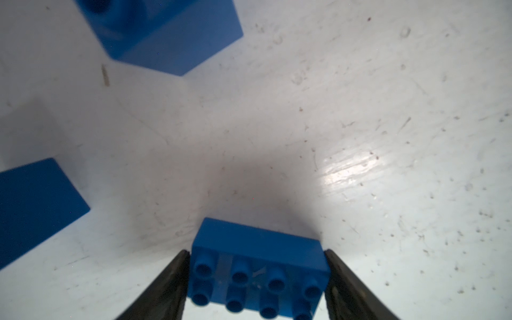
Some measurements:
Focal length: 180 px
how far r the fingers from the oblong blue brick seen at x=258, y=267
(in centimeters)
Roughly 1.5 cm

